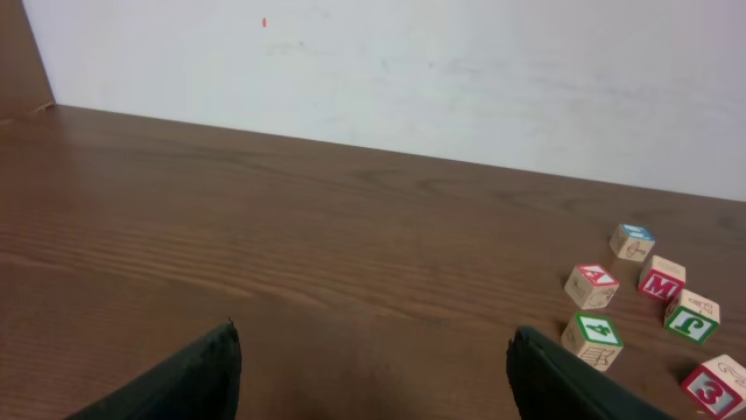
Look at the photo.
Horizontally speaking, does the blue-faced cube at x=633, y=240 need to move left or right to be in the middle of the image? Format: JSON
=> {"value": "left"}
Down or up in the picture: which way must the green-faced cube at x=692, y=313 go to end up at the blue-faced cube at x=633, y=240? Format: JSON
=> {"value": "up"}
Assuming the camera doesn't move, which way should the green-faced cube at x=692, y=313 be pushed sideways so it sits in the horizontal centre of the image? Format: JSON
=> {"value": "left"}
